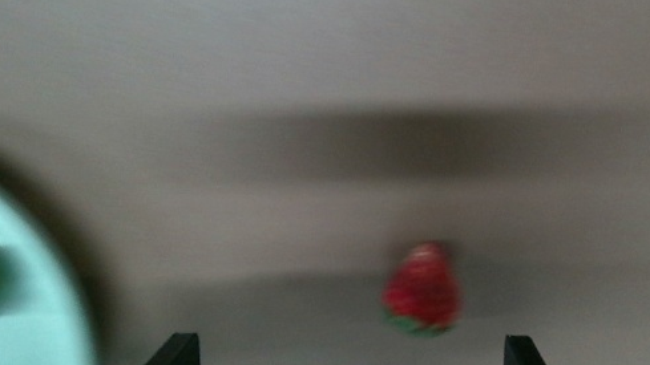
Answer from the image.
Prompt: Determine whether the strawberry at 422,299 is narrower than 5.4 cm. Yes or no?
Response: Yes.

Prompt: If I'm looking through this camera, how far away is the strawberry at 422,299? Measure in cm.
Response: 20.6 cm.

